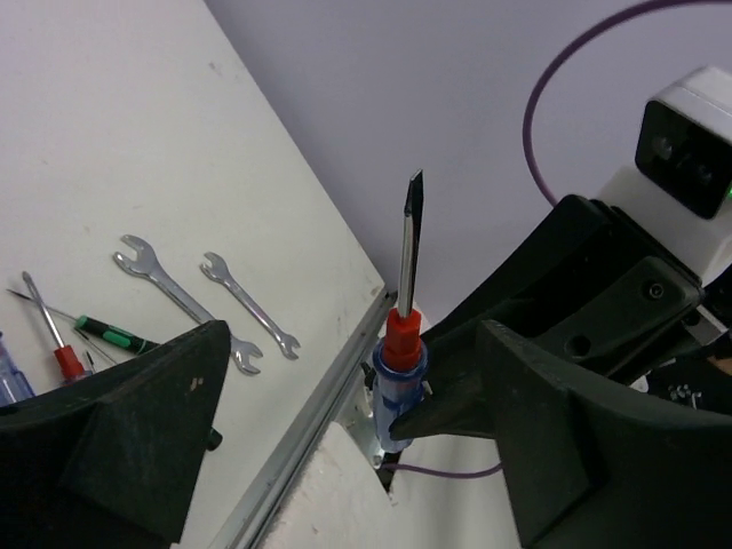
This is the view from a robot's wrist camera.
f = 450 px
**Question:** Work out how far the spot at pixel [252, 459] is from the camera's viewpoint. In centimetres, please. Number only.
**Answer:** 41.5

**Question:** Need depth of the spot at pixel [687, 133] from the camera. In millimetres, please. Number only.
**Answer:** 160

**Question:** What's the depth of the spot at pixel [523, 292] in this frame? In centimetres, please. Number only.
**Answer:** 18.9

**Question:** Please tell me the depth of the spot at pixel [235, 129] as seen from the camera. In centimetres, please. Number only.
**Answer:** 65.0

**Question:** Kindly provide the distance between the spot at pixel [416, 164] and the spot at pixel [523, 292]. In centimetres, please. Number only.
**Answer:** 62.7

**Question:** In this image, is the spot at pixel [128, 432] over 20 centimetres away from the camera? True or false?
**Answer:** False

